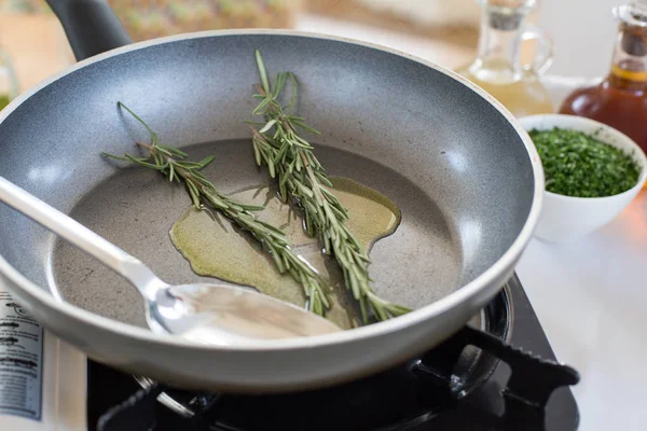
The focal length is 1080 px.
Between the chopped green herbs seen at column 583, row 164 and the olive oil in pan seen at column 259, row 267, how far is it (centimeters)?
20.2
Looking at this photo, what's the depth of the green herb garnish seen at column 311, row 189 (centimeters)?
56.0
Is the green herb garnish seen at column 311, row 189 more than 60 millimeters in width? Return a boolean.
false
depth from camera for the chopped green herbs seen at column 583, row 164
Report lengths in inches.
23.9
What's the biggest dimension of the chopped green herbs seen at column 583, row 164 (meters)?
0.066
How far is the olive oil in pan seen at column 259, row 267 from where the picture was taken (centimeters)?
52.7
